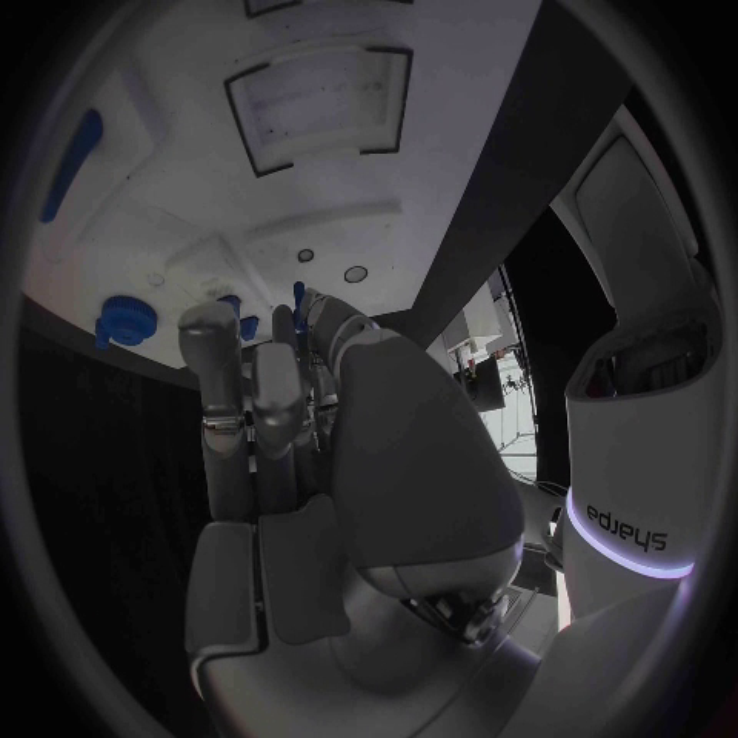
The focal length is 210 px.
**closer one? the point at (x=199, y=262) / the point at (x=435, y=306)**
point at (x=199, y=262)

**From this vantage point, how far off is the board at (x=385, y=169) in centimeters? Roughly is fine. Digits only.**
10

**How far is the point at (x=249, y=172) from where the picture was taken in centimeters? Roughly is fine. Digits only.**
8

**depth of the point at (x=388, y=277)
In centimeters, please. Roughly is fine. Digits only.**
20

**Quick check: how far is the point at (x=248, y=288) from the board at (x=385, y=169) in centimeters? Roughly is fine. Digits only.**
14

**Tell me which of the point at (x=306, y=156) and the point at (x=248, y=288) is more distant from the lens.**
point at (x=248, y=288)

